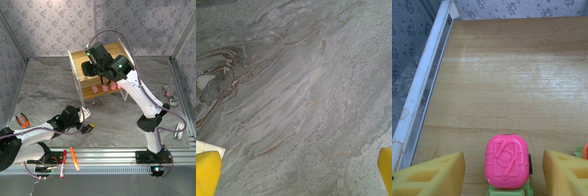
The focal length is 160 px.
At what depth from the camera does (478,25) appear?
18.0 centimetres

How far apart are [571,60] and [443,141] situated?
0.132m

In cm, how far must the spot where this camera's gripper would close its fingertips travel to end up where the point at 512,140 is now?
1.3

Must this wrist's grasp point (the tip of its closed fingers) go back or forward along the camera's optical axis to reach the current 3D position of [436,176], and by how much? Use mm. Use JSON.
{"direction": "back", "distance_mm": 27}

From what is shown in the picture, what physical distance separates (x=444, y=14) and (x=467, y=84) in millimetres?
76

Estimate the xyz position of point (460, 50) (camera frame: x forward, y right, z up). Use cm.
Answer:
(17.0, -3.1, 5.0)

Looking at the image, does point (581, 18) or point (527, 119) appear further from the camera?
point (581, 18)

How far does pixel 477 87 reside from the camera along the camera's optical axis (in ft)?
0.484

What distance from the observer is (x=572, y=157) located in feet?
0.250

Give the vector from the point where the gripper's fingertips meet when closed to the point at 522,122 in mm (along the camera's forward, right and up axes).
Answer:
(34, 18, 16)

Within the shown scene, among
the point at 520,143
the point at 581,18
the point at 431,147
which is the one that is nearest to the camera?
the point at 520,143

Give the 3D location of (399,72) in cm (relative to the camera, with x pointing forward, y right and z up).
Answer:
(68.2, -37.2, 10.5)

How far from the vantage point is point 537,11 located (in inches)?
19.03

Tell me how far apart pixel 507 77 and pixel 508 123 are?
1.69 inches

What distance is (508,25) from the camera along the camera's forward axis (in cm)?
17.1

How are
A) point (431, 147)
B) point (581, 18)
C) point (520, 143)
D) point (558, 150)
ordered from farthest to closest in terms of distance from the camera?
point (581, 18)
point (431, 147)
point (558, 150)
point (520, 143)

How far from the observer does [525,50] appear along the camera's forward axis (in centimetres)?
15.4

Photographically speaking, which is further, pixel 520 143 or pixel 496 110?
pixel 496 110

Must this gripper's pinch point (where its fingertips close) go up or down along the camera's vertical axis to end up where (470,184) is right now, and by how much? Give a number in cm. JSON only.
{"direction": "down", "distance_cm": 2.7}

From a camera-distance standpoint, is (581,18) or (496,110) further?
(581,18)

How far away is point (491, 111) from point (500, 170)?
0.194 ft

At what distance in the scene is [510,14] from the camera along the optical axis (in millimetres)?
544

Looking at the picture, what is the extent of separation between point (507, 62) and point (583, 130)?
0.087m

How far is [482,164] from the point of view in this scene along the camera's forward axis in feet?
0.393

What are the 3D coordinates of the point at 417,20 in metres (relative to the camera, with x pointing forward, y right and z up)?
(0.677, -0.300, 0.321)

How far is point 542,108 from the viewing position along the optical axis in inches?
5.03

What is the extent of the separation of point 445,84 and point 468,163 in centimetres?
7.6
